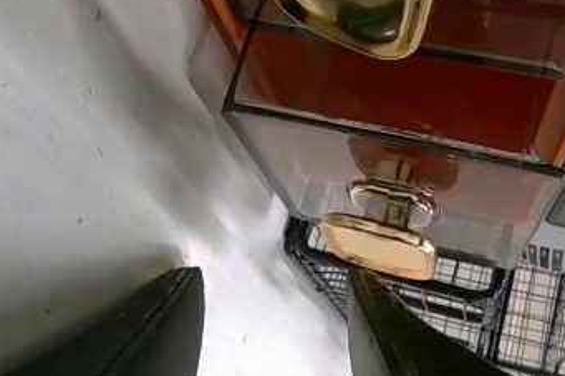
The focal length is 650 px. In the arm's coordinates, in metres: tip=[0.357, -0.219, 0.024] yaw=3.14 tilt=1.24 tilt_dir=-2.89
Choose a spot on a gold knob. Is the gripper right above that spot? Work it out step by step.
Gold knob: at (375, 245)
Spot straight below the gripper: (195, 262)
Error right in the image ≈ 0.016 m
Error up in the image ≈ 0.004 m
Image right, in the arm's axes = (cos(yaw), sin(yaw)) = (cos(3.14), sin(3.14)) = (-1.000, 0.002)
Image up, in the arm's axes = (-sin(yaw), cos(yaw)) = (-0.002, -1.000)
Move = error right × image right + error up × image up = 0.016 × (-1.000, 0.002) + 0.004 × (-0.002, -1.000) = (-0.016, -0.004) m
Target = tip + move = (0.357, -0.219) + (-0.016, -0.004) = (0.341, -0.223) m
Distance to move = √((-0.016)² + (-0.004)²) = 0.016 m
Lined up (within 0.02 m)? 0.016 < 0.02, so yes
